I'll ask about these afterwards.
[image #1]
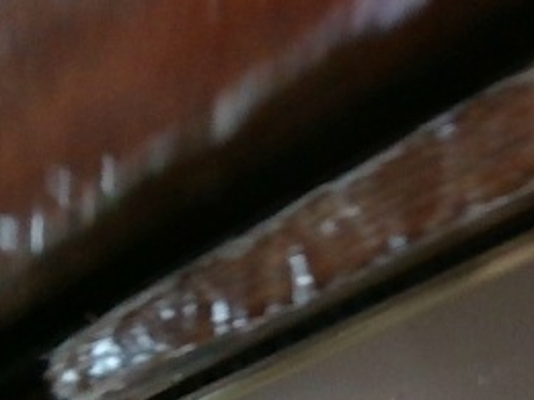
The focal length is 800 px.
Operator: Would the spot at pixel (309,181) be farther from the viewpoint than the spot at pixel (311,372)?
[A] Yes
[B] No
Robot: [B] No
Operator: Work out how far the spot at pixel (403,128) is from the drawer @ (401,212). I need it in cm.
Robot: 0.8 centimeters
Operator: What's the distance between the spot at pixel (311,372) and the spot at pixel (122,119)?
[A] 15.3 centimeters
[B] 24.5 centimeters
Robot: [B] 24.5 centimeters
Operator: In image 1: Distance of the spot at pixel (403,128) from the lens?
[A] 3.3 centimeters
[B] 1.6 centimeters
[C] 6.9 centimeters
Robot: [C] 6.9 centimeters
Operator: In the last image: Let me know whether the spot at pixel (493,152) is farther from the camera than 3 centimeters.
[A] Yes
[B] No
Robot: [A] Yes
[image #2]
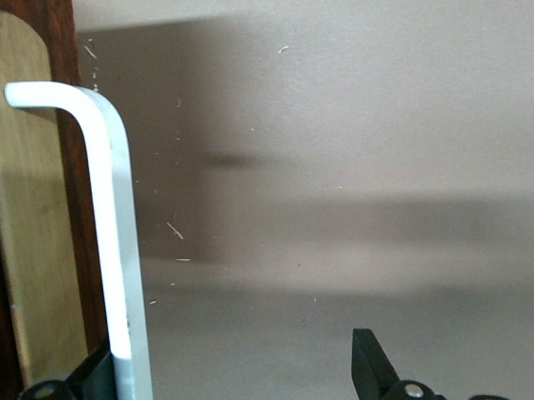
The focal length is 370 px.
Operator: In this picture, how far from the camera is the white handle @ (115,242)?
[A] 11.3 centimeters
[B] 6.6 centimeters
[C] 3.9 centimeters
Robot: [A] 11.3 centimeters
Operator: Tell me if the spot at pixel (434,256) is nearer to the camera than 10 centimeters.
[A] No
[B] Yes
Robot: [A] No
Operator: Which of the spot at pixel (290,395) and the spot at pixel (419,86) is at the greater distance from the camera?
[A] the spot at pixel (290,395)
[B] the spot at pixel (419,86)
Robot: [A] the spot at pixel (290,395)
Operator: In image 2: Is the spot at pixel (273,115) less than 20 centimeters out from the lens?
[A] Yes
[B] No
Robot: [B] No
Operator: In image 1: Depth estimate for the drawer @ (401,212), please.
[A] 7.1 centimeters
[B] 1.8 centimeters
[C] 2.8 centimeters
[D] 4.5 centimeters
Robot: [A] 7.1 centimeters
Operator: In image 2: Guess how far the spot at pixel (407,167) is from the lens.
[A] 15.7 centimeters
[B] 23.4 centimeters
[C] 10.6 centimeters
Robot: [B] 23.4 centimeters
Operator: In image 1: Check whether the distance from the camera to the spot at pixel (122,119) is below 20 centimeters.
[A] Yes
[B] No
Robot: [A] Yes
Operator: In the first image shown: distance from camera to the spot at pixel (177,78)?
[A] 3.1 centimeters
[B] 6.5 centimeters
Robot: [B] 6.5 centimeters
